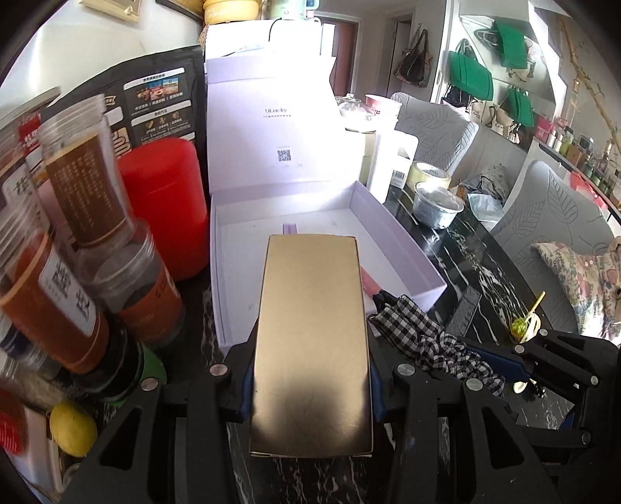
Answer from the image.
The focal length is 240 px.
Give me the direct distance from pixel (448,218) to pixel (153,164). Give it in metres. Leave out the unit. 0.42
Give me the direct distance from pixel (269,115) to pixel (366,90). Give it in metres. Leave out the unit. 3.25
Give me the direct distance from pixel (291,247) to pixel (352,337). Give it in metres. Leave out the unit. 0.05
If I'm looking through this camera, how far away is pixel (269,115)? Give it in metres. Leave out the unit. 0.32
What depth does the camera see pixel (305,456) at? Give it in metres. Leave out the unit. 0.06
